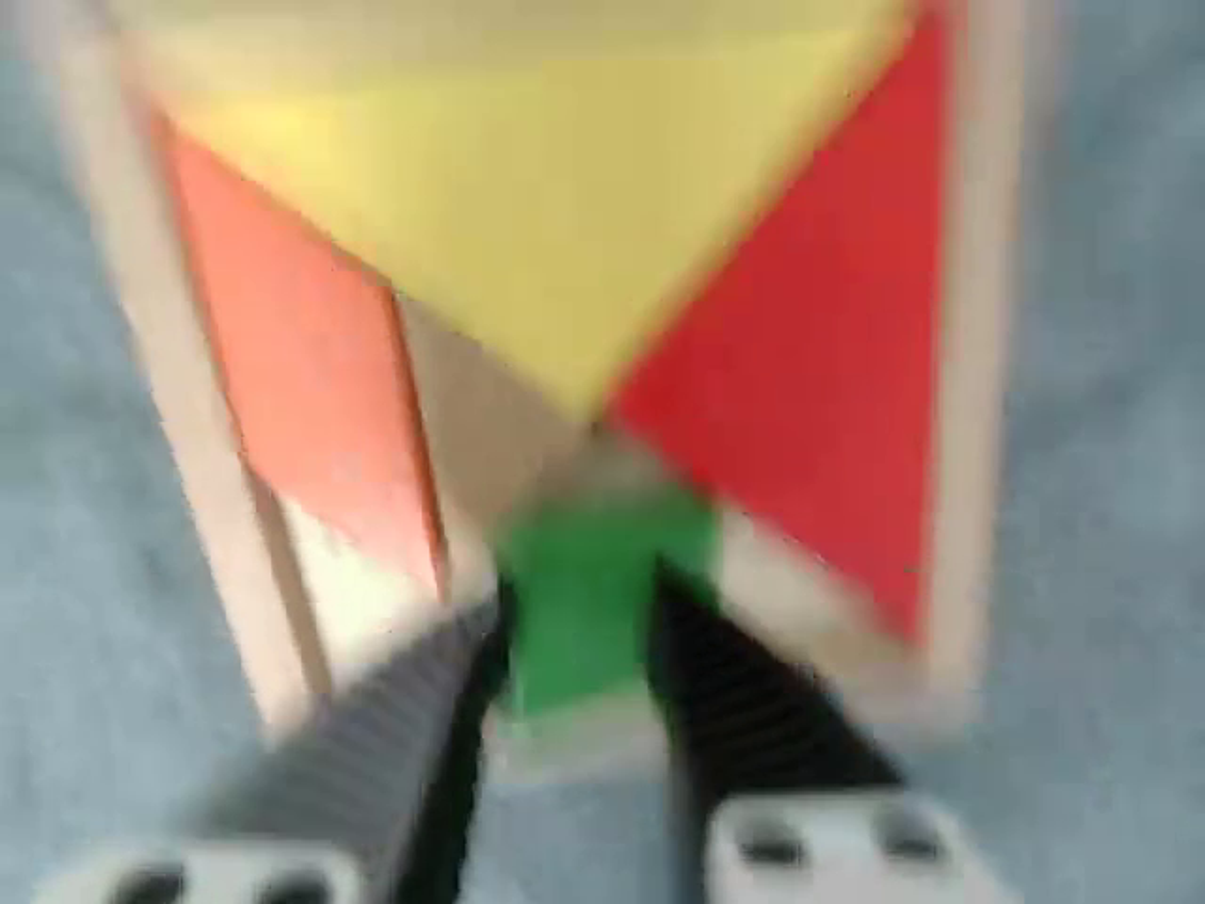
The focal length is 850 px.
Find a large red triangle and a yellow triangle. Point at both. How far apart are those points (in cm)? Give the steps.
Large red triangle: pixel (784, 394), depth ≈ 11.4 cm
Yellow triangle: pixel (546, 198), depth ≈ 10.1 cm
Offset across the image ≈ 3.8 cm
Depth offset = 11.4 - 10.1 = 1.3 cm
Distance = √(offset across the image² + depth offset²) = √(3.8² + 1.3²) = 4.0 cm
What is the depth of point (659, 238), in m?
0.103
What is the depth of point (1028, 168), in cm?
11.2
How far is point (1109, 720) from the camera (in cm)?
15.6
